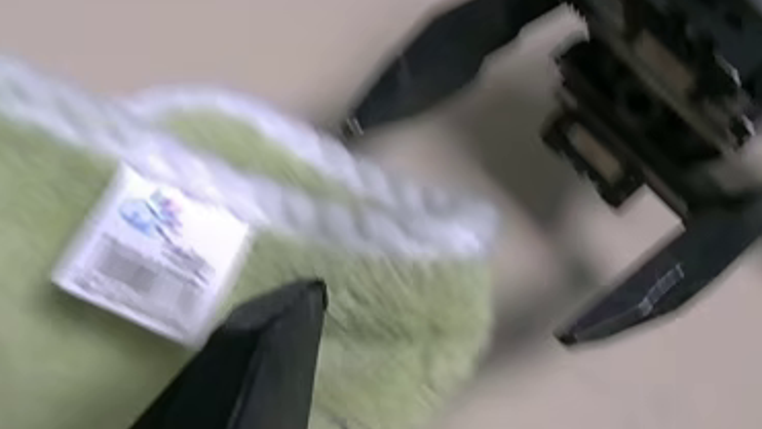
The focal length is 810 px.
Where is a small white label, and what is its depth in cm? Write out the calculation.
Position in the image: (157, 255)
Endpoints: (87, 223), (229, 288)
Size in pixels = √((229 − 87)² + (288 − 223)²) = 156 px
Real size ≈ 2.7 cm
Depth = focal length × real size ÷ size in pixels = 810 × 2.7 ÷ 156 = 14.0 cm
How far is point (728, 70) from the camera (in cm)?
20.6
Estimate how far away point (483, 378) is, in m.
0.237
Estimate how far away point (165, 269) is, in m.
0.146
